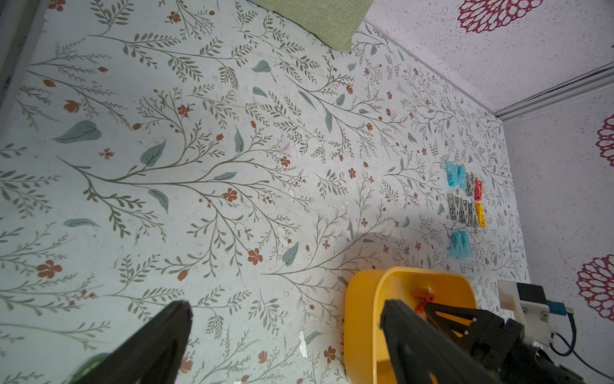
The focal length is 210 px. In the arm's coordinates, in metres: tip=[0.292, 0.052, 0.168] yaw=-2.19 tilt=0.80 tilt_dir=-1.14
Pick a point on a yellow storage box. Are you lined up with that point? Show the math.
Yellow storage box: at (360, 319)
Spot straight below the gripper: (222, 266)
Offset right in the picture ≈ 0.168 m
Offset up in the picture ≈ -0.067 m
Picture right, in the arm's axes = (cos(yaw), sin(yaw)) = (cos(-2.19), sin(-2.19)) = (-0.580, -0.814)
Picture up, in the arm's axes = (-sin(yaw), cos(yaw)) = (0.814, -0.580)
Move = offset right * picture right + offset up * picture up = 0.168 * (-0.580, -0.814) + (-0.067) * (0.814, -0.580) = (-0.152, -0.098) m
Target = tip + move = (0.292, 0.052) + (-0.152, -0.098) = (0.140, -0.046) m
Distance to move = sqrt((-0.152)^2 + (-0.098)^2) = 0.181 m
Lined up (within 0.02 m)? 0.181 >= 0.02, so no
